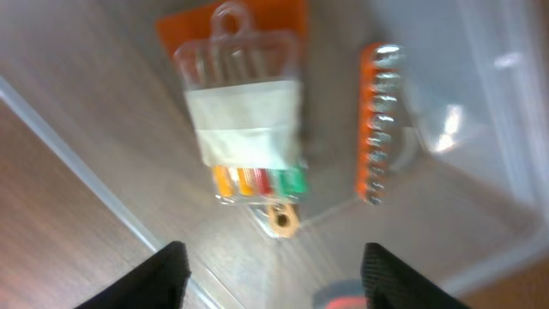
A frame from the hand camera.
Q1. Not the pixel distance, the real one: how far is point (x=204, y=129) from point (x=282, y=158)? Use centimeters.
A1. 5.1

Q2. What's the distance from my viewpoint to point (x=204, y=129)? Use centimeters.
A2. 16.8

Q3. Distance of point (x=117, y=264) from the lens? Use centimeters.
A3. 26.9

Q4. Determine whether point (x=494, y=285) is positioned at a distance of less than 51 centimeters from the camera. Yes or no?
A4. yes

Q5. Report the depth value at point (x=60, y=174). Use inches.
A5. 9.1

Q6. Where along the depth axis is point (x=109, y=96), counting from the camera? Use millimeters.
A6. 209

